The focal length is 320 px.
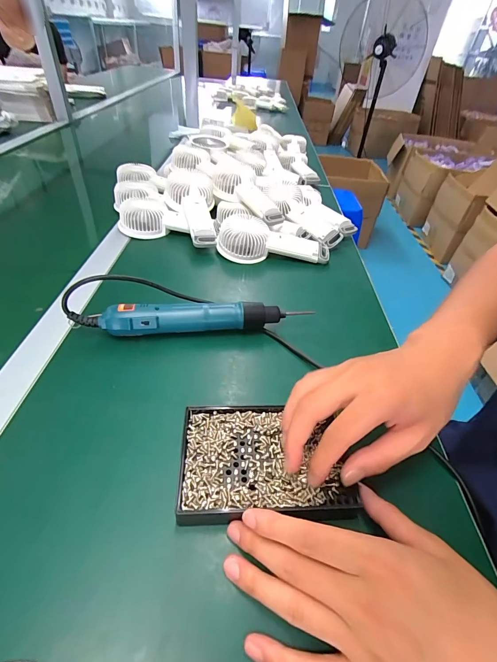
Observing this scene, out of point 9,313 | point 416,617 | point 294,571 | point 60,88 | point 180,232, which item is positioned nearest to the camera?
point 416,617

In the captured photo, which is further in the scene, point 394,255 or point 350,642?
point 394,255

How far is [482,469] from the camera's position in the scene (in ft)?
0.961

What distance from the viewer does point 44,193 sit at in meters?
1.102

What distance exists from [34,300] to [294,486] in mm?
1405

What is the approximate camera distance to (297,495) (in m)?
0.242

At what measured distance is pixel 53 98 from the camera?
970 millimetres

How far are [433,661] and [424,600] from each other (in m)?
0.024

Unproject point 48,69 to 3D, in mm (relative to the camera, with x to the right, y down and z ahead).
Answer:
(-577, -754, 919)

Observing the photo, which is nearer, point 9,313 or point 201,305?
point 201,305

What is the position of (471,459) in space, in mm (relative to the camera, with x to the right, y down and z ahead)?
(211, 122, 303)

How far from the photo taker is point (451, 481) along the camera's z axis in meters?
0.273

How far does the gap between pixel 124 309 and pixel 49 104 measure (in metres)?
1.024

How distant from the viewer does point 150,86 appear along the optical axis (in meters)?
1.962

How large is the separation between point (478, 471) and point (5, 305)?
1.490m

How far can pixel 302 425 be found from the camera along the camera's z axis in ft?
0.790

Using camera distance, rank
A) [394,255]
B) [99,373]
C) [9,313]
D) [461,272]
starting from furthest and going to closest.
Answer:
[394,255] → [461,272] → [9,313] → [99,373]

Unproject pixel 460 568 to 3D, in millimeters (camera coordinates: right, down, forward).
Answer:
(123, 138, 186)

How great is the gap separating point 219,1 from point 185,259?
209.8cm

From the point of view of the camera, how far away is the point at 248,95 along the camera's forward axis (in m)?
1.477

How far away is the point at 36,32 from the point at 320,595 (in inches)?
52.77

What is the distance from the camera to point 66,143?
104.4cm
